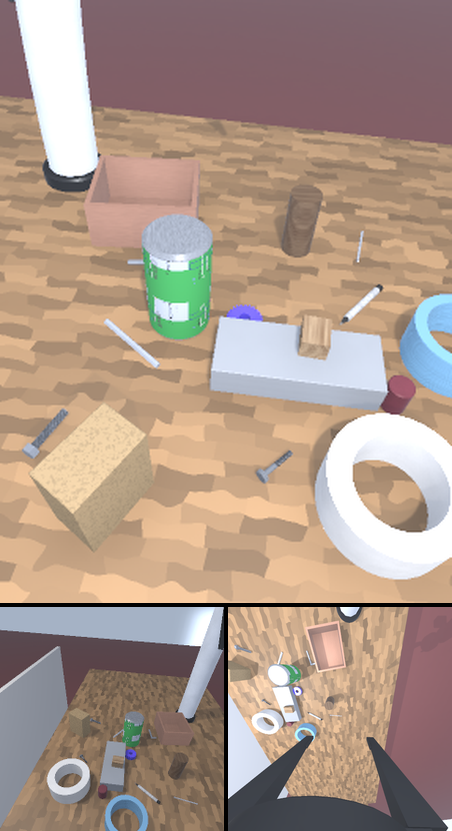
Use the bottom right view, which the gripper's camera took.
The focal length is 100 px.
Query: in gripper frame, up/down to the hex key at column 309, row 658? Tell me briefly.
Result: You need 6.6 inches up.
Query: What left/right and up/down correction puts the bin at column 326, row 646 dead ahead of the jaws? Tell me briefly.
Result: About 2.9 inches to the left and 8.3 inches up.
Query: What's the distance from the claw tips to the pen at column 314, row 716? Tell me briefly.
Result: 16.4 inches, roughly.
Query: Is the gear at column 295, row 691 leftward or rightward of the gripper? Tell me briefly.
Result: My answer: left.
